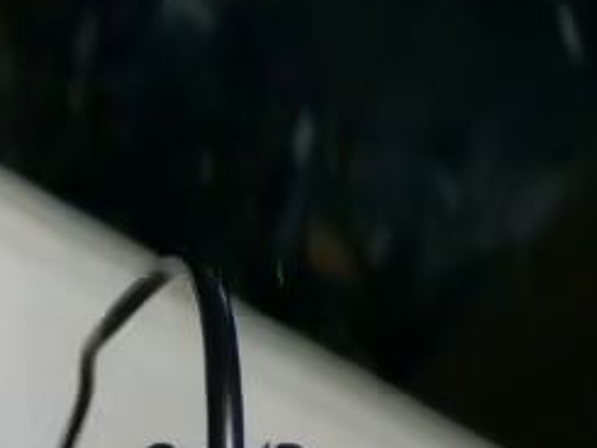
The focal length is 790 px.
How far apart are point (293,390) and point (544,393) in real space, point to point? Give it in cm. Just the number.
35.3
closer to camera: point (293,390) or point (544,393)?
point (293,390)
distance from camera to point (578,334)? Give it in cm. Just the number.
88.8
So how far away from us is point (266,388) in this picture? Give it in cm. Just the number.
67.3
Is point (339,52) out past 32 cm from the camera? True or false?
True
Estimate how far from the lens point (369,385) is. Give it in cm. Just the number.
74.2
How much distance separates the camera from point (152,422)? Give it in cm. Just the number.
66.0
